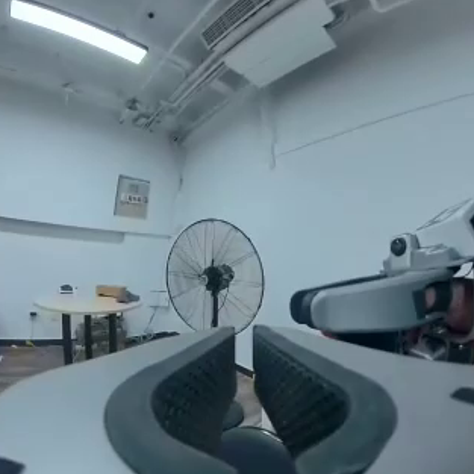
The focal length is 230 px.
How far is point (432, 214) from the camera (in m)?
1.216
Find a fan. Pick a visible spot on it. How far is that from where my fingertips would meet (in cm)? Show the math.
Where the fingertips would meet: pixel (259, 325), depth ≈ 11.0 cm
Fan: pixel (214, 271), depth ≈ 153.5 cm
Ahead = object depth - fingertip depth = 153.5 - 11.0 = 142.5 cm
Right of the fingertips ≈ -20.9 cm
Down from the fingertips ≈ 29.6 cm
Straight-line distance = sqrt(ahead^2 + right^2 + down^2) = sqrt(142.5^2 + (-20.9)^2 + 29.6^2) = 147.0 cm
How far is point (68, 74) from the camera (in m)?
2.102
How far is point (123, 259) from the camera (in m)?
2.945
